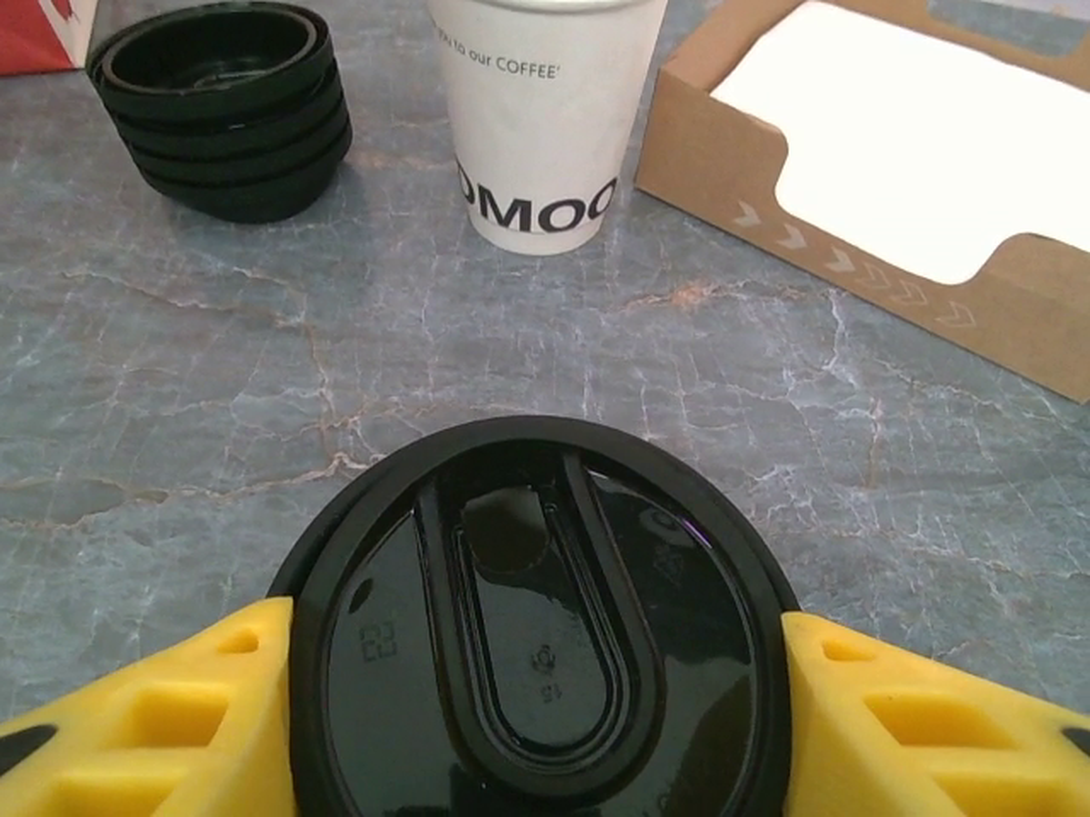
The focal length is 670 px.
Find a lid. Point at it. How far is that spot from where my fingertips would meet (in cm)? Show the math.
Where the fingertips would meet: at (554, 653), depth ≈ 9.3 cm
Lid: at (535, 628), depth ≈ 9.3 cm
Forward = object depth − fingertip depth = 9.3 − 9.3 = 0.0 cm
Right of the fingertips ≈ -0.3 cm
Down from the fingertips ≈ -0.3 cm
Distance = √(forward² + right² + down²) = √(0.0² + (-0.3)² + (-0.3)²) = 0.4 cm
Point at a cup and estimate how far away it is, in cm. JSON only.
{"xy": [542, 75], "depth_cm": 20.6}
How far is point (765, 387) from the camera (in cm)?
25.0
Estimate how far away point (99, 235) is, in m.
0.274
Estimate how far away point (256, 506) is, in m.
0.211
